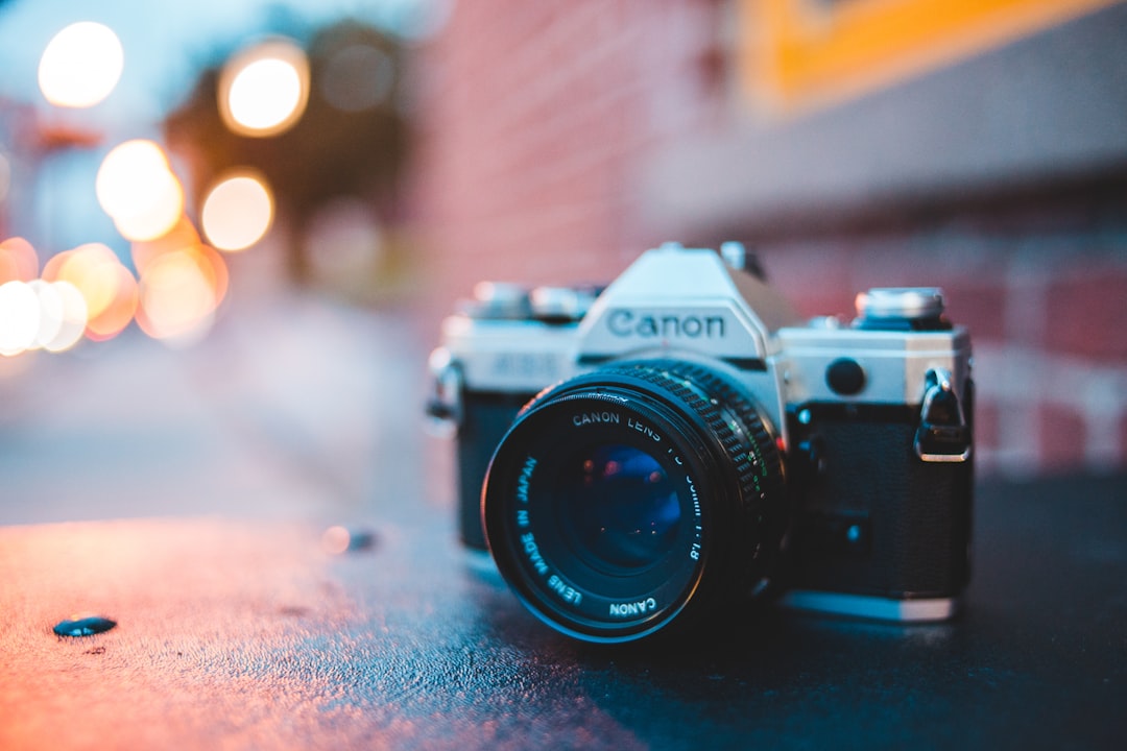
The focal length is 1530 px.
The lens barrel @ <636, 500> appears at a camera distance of 0.353 m.
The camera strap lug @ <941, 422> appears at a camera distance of 0.357 m.
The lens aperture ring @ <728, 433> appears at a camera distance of 0.335 m.
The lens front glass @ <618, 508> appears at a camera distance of 0.356 m.
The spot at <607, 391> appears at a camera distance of 0.335 m.
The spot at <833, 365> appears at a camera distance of 0.371 m.
